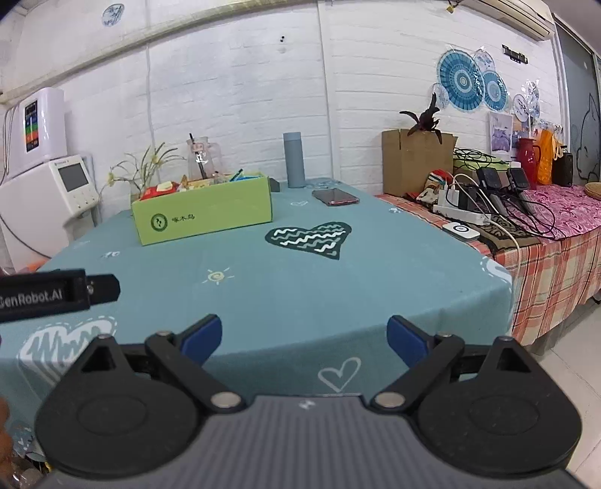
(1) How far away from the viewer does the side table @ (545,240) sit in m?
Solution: Approximately 0.577 meters
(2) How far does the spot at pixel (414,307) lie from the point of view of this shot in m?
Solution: Approximately 0.257 meters
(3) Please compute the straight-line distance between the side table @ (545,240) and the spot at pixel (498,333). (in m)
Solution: Approximately 0.537 meters
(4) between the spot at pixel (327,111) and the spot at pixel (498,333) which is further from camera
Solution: The spot at pixel (327,111)
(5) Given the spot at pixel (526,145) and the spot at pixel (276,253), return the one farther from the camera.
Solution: The spot at pixel (526,145)
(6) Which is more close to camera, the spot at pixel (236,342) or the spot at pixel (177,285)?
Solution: The spot at pixel (236,342)
